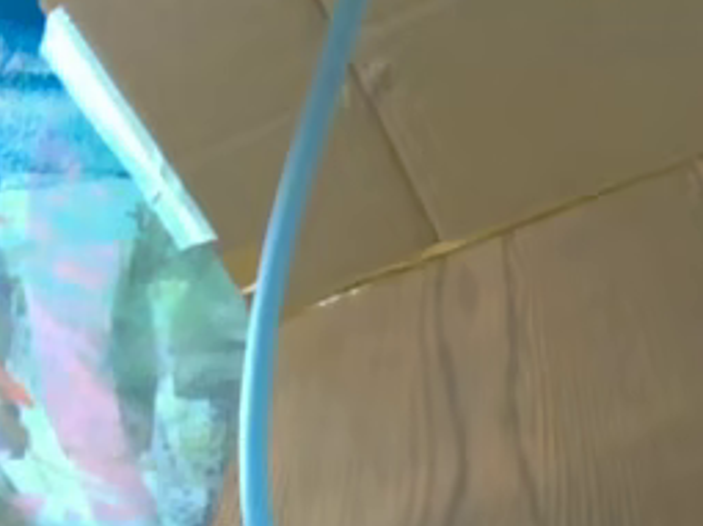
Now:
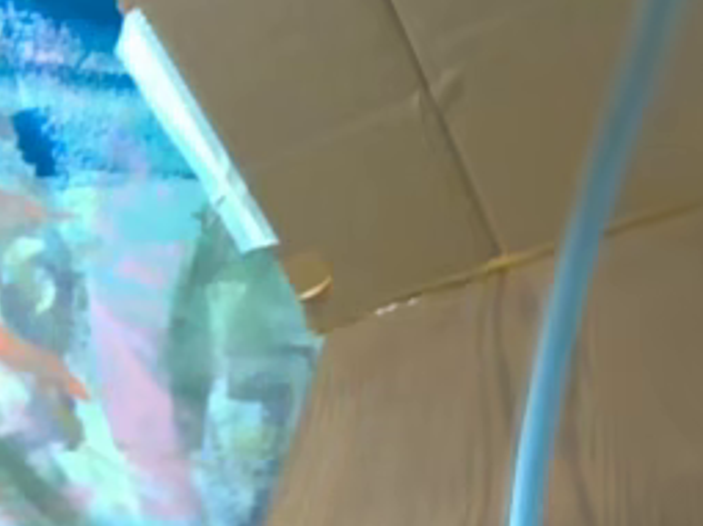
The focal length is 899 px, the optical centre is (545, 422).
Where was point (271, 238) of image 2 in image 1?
[209, 233]
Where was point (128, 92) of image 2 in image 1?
[55, 92]
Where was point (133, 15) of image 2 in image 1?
[56, 13]
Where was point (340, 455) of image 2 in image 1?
[287, 444]
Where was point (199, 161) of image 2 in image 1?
[132, 159]
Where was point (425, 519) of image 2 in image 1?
[372, 499]
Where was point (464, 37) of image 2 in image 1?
[391, 25]
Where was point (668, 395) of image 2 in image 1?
[604, 366]
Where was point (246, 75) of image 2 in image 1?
[174, 71]
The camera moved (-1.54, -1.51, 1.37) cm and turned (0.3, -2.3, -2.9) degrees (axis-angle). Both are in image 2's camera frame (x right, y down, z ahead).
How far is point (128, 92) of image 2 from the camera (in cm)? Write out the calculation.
Match in image 1: (55, 92)
Lens distortion: small
Corrected for the turn = (55, 92) rotated by (-0.3, 2.3, 2.9) degrees = (118, 81)
Shift in y = 81 − 92 = -11 px
Pixels from centre = 81 − 422 = -341 px
Depth = (focal length × move down − pixels from centre × move ahead) ÷ shift = (899 × (-1.51) − (-341) × 1.37) ÷ (-11) = (-1357.49 − (-467.17)) ÷ (-11) = -890.32 ÷ (-11) = 80.9 cm
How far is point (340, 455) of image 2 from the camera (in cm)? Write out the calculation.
Match in image 1: (287, 444)
Lens distortion: small
Corrected for the turn = (287, 444) rotated by (-0.3, 2.3, 2.9) degrees = (325, 436)
Shift in y = 436 − 455 = -19 px
Pixels from centre = 436 − 422 = 14 px
Depth = (focal length × move down − pixels from centre × move ahead) ÷ shift = (899 × (-1.51) − 14 × 1.37) ÷ (-19) = (-1357.49 − 19.18) ÷ (-19) = -1376.67 ÷ (-19) = 72.5 cm
